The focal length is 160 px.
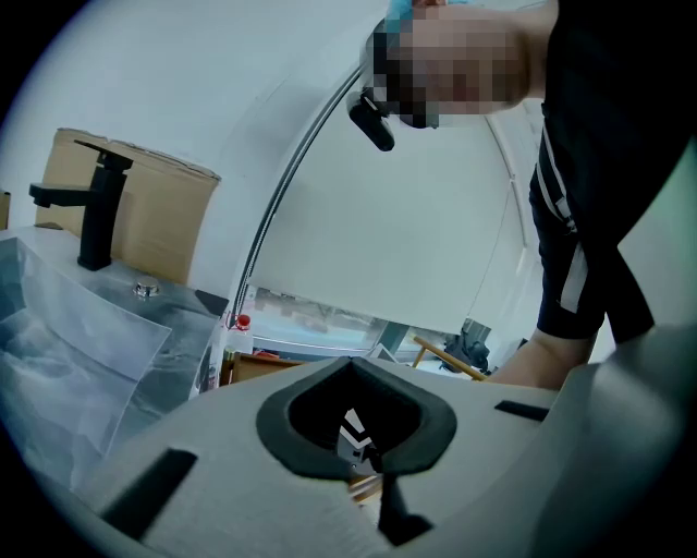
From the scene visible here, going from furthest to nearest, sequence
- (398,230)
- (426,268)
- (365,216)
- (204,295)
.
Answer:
(426,268) > (398,230) > (365,216) > (204,295)

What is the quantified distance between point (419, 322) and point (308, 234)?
0.855 metres

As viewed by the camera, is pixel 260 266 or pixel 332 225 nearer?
pixel 260 266

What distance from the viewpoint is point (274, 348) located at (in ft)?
2.332

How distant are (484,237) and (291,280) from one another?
1515 mm

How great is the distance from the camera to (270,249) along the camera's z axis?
50.4cm

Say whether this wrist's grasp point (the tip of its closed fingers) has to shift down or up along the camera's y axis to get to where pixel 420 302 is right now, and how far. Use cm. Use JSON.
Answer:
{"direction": "down", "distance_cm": 9.8}

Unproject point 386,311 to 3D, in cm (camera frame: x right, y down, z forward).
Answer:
(19.1, 17.3, 81.2)

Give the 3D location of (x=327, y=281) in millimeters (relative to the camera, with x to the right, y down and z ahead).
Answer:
(-81, 18, 623)

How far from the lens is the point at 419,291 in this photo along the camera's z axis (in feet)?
2.935

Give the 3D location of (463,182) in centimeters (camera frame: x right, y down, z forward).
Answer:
(74.6, -61.5, 85.1)

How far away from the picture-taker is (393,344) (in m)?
1.014

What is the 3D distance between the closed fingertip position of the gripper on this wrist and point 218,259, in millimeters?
315

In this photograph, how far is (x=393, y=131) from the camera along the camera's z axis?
561mm

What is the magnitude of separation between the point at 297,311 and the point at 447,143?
4.439 ft

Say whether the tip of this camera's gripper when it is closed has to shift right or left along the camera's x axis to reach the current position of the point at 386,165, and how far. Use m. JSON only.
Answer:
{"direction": "right", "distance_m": 0.148}

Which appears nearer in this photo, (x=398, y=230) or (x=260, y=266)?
(x=260, y=266)

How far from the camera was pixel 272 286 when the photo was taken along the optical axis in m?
0.535

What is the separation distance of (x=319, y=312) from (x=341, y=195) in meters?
0.732

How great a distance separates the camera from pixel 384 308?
0.802 m

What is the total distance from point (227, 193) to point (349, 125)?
0.528m

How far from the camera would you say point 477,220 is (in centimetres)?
103.3

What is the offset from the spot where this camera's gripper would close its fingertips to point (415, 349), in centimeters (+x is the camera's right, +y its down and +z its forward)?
(63.5, 64.0, 132.6)

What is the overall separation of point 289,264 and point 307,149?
39.5 cm

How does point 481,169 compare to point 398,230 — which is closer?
point 398,230

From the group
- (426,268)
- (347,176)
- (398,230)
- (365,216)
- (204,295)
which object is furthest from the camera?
(426,268)

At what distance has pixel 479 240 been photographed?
43.87 inches
